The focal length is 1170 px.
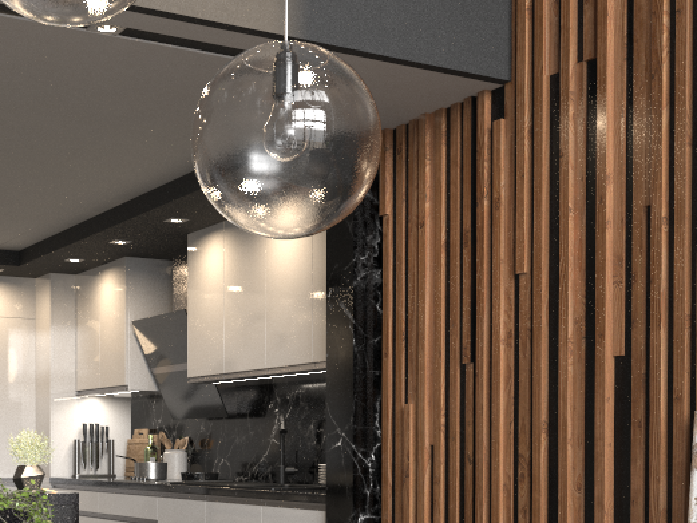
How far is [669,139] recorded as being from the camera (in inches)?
149

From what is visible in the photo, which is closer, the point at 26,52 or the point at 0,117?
the point at 26,52

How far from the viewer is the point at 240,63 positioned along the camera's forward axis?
145 centimetres

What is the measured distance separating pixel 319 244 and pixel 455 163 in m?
1.07

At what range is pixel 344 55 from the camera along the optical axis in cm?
407

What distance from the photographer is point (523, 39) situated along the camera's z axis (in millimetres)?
4334

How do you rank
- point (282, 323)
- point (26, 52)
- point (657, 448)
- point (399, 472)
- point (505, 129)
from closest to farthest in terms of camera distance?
point (657, 448) → point (26, 52) → point (505, 129) → point (399, 472) → point (282, 323)

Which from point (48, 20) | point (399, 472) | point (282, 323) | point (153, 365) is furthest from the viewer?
point (153, 365)

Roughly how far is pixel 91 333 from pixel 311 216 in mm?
6512

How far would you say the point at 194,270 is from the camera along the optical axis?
6519 mm

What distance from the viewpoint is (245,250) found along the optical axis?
605 cm

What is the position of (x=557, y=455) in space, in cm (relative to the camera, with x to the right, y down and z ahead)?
(71, 66, 401)

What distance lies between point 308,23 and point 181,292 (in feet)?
11.1

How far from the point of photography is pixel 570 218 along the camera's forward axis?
13.3 ft

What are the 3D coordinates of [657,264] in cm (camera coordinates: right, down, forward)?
(93, 2, 372)

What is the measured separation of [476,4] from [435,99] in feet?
1.29

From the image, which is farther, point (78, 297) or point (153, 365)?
point (78, 297)

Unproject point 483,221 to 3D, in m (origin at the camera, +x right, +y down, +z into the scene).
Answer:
(0.48, -0.13, 4.41)

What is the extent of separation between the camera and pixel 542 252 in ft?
13.6

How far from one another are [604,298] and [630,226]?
236 mm

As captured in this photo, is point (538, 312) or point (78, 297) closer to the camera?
point (538, 312)

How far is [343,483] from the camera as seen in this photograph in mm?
4789

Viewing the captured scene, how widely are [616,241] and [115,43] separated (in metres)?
1.72
